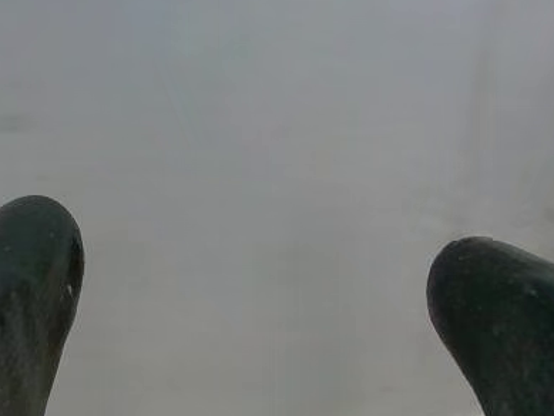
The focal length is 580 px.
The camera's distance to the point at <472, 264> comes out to 9.6 cm.
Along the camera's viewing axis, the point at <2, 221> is 8.9 cm out.
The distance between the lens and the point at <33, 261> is 7.7 cm.
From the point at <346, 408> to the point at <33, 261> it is 81.8 cm.
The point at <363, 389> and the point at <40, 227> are 79.5 cm apart.
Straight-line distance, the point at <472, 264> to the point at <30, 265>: 6.8 cm.
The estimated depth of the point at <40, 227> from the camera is 8.8 cm.
